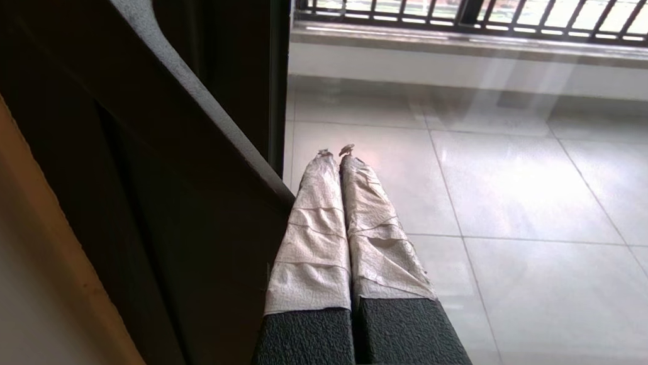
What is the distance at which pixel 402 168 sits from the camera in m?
1.541

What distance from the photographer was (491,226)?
4.668 ft

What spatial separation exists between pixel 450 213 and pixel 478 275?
0.240 meters

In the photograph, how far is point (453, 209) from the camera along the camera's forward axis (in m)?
1.449

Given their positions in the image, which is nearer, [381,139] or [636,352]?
[636,352]

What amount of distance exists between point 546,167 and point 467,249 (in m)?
0.577

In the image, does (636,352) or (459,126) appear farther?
(459,126)

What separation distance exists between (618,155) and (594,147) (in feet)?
0.330

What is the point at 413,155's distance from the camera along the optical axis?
1594 mm

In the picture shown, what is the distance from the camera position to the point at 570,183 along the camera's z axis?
1.604 meters

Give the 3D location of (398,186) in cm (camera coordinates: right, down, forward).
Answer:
(26.4, 1.6, 148.4)

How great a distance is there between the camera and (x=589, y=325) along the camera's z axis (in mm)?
1222

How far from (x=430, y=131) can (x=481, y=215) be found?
0.420 m

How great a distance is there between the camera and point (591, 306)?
1.269m

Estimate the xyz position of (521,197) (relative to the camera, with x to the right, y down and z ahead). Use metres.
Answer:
(0.718, 0.058, 1.530)

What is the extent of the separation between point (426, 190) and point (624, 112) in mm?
1155

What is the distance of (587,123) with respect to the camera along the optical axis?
185.0 centimetres

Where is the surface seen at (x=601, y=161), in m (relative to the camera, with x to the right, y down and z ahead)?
(1.117, -0.084, 1.707)

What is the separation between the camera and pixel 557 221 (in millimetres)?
1481

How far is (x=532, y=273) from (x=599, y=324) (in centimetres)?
21.7
